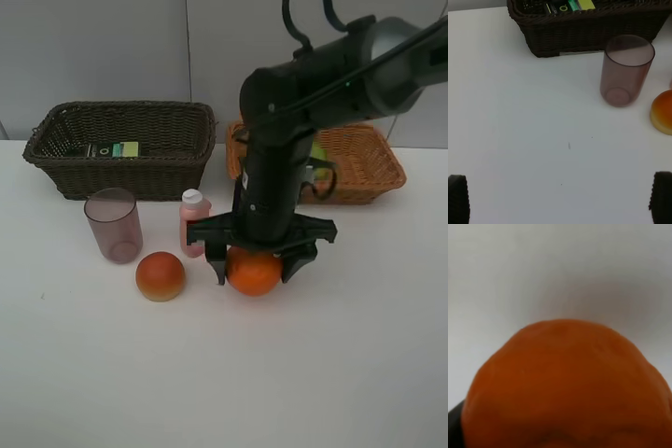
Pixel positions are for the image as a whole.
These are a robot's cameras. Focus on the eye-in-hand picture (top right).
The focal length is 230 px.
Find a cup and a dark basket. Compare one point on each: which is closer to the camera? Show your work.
Cup: at (627, 70), depth ~ 32.3 cm
Dark basket: at (586, 32), depth ~ 43.7 cm
Comparison: 32.3 < 43.7
Closer to the camera: cup
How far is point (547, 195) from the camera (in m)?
0.311
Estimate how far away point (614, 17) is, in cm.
41.3
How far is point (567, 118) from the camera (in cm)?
38.8
